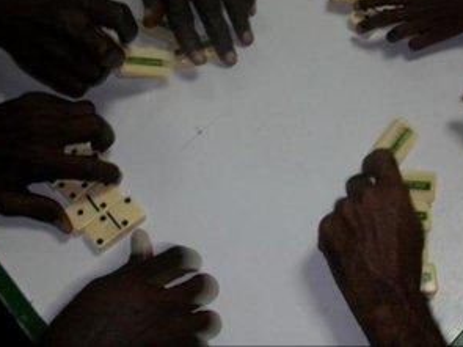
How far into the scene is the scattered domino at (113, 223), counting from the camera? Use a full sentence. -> Relative to the camera, the scattered domino at (113, 223) sits at a depth of 83.0 centimeters.
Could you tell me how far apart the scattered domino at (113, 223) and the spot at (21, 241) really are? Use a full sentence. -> The segment joining the scattered domino at (113, 223) and the spot at (21, 241) has a length of 8.0 centimeters.
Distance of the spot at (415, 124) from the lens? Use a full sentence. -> Relative to the camera, the spot at (415, 124) sits at a depth of 87.4 centimeters.
